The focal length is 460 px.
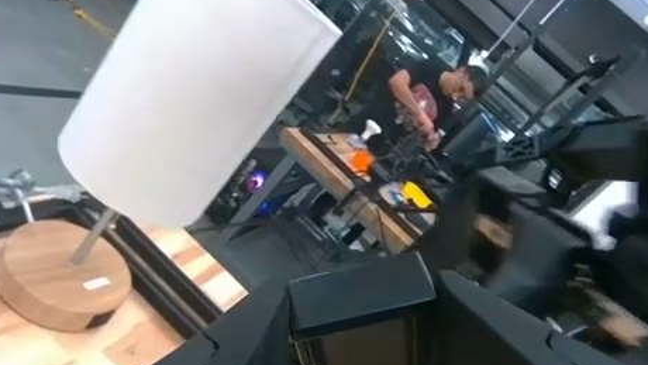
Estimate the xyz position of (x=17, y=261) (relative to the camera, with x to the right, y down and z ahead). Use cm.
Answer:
(-32.4, 8.3, 47.4)

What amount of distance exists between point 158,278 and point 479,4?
4.17 metres

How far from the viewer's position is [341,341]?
0.323 feet

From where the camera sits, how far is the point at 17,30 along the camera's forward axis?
3.05m

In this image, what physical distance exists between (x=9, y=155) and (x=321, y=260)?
165.8 centimetres

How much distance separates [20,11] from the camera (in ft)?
10.83

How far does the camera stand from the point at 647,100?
3804 mm

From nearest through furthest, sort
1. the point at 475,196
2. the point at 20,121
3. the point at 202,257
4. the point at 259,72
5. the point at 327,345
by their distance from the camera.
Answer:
the point at 327,345
the point at 475,196
the point at 259,72
the point at 202,257
the point at 20,121

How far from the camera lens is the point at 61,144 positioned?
429mm

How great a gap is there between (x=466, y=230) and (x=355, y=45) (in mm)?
4205

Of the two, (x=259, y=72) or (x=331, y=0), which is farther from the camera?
(x=331, y=0)

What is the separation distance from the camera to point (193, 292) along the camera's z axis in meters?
0.65

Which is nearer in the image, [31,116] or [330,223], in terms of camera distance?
[31,116]

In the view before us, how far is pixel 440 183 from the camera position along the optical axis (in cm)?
242.1

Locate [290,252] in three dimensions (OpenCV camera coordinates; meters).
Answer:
(-0.195, 0.416, 2.668)

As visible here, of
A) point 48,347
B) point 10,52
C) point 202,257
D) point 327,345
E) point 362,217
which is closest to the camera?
point 327,345

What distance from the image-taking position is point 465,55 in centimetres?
414.2

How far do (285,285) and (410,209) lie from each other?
1.97 m

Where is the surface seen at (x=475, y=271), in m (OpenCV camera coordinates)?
(0.083, 0.049, 0.247)

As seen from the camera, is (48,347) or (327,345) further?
(48,347)

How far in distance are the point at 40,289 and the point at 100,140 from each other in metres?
0.19

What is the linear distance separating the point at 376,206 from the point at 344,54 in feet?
8.87

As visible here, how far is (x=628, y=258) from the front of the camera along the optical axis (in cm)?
17.5
